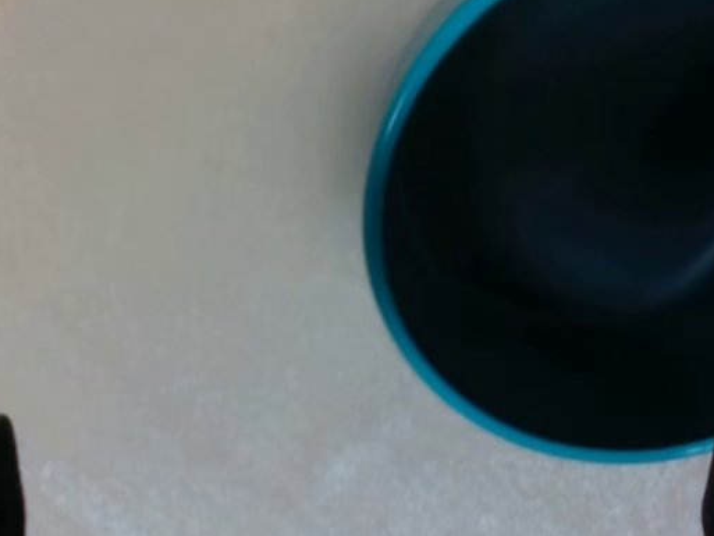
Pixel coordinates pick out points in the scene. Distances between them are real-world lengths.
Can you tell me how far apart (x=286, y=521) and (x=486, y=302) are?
0.336 ft

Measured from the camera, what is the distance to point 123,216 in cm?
24.6

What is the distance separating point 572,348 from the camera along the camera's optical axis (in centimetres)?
22.0

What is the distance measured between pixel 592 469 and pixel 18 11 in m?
0.209

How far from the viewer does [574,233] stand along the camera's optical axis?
0.229 metres

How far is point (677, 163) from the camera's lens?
0.727 feet

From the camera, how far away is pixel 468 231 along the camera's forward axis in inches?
8.86

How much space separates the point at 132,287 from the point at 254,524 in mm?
86

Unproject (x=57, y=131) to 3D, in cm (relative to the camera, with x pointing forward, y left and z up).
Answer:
(23.9, 8.5, 3.9)

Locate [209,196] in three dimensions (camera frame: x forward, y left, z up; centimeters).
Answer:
(24.3, 4.3, 2.1)

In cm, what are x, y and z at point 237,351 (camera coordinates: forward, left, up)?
(25.5, 3.6, -2.5)

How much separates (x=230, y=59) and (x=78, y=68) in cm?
4.3

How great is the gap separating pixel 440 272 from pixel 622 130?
0.193 feet

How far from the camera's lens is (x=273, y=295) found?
0.250 m

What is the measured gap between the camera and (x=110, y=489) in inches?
10.69

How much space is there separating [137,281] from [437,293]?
0.094 meters

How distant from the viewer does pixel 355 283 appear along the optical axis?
247 millimetres

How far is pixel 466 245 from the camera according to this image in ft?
0.739
